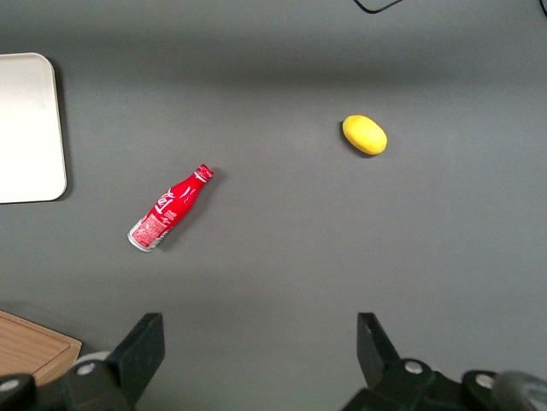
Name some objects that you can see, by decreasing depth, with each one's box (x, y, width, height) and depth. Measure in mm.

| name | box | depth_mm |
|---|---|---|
| red bottle | [127, 164, 87, 88] | 544 |
| yellow lemon | [342, 115, 45, 40] | 534 |

